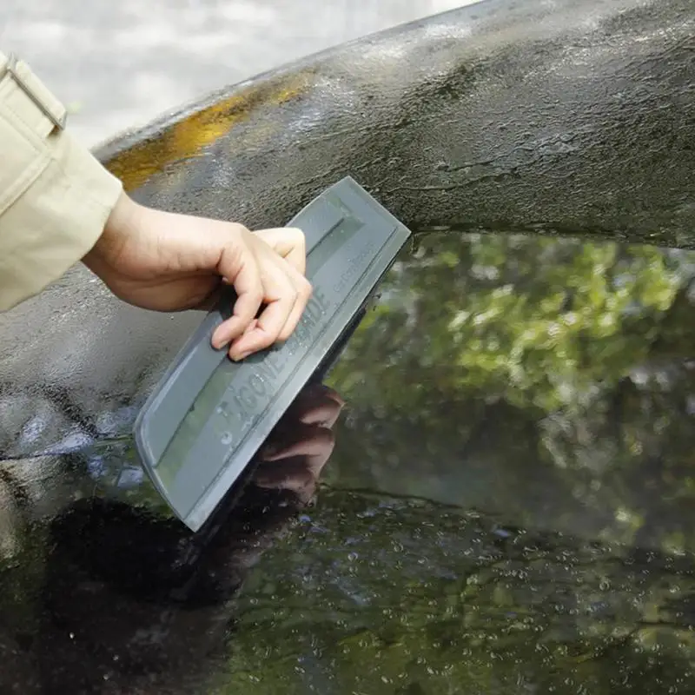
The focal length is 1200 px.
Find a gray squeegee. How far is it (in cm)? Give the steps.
Pixel: (268, 380)
Opposite edges: (158, 490), (380, 206)
Apparent size = sqrt((380 - 158)^2 + (490 - 206)^2) = 360 px
True size: about 25.5 cm
Depth = focal length * true size / apparent size = 1200 * 25.5 / 360 = 85.0 cm
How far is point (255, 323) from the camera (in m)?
0.838
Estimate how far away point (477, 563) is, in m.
0.775
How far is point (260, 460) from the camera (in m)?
0.843
